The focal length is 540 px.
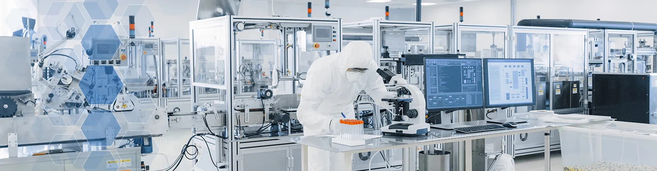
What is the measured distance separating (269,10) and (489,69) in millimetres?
7436

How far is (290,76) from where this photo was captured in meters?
4.38

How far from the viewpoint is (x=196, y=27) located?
4.60m

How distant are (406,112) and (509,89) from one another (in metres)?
0.93

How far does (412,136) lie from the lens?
2.77 metres

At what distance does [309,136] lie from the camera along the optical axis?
2.79m

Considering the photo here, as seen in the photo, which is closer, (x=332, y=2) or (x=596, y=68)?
(x=596, y=68)

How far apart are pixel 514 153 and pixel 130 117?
12.8 feet

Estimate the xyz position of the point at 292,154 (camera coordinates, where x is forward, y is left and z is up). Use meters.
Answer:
(4.30, 0.29, -0.55)

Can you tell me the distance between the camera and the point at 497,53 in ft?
18.9

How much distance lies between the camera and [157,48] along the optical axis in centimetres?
722

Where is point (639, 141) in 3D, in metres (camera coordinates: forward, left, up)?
(2.62, -1.51, -0.27)

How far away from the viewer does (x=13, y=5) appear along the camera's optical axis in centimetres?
452

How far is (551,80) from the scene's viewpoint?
584 centimetres

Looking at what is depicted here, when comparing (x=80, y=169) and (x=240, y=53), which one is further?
(x=240, y=53)

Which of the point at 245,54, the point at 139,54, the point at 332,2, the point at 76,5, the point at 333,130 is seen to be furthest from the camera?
the point at 332,2

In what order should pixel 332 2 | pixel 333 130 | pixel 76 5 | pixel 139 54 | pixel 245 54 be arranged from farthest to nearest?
1. pixel 332 2
2. pixel 245 54
3. pixel 139 54
4. pixel 76 5
5. pixel 333 130

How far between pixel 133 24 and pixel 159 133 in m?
1.08

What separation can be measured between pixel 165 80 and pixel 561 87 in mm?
5143

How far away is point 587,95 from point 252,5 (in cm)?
617

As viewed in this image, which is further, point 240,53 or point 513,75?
point 240,53

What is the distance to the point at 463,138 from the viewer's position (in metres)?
2.81

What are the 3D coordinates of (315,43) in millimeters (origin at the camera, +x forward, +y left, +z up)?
(4281, 107, 338)
